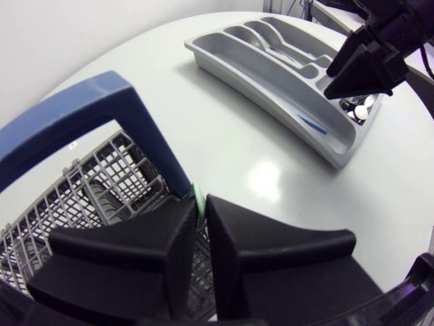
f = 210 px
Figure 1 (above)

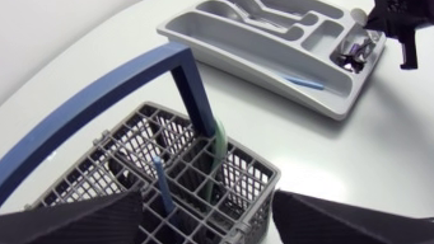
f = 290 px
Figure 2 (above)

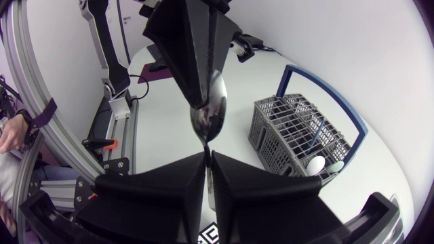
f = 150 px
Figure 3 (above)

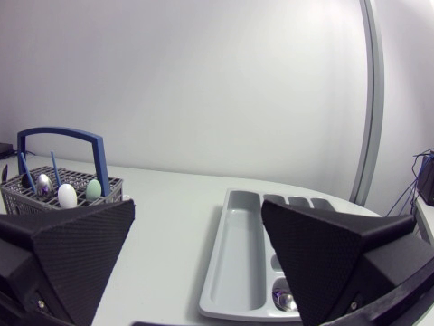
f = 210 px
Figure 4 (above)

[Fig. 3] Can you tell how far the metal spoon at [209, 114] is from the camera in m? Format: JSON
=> {"answer_m": 0.087}
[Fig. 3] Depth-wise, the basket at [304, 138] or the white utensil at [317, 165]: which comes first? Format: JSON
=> {"answer": "white utensil"}
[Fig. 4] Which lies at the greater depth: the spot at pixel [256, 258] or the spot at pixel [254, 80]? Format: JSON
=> {"answer": "spot at pixel [254, 80]"}
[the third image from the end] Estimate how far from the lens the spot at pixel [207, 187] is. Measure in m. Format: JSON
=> {"answer_m": 0.216}
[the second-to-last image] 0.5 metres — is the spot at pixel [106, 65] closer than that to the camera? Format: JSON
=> {"answer": true}
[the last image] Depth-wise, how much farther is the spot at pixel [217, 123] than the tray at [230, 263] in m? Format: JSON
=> {"answer_m": 0.448}
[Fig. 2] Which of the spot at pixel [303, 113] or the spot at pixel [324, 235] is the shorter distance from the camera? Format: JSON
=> {"answer": "spot at pixel [324, 235]"}
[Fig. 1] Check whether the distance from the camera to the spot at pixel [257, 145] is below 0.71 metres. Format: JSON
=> {"answer": true}
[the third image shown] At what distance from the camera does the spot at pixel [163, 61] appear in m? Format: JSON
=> {"answer_m": 0.759}
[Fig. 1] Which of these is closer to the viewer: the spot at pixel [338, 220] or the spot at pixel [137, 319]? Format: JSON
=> {"answer": "spot at pixel [137, 319]"}
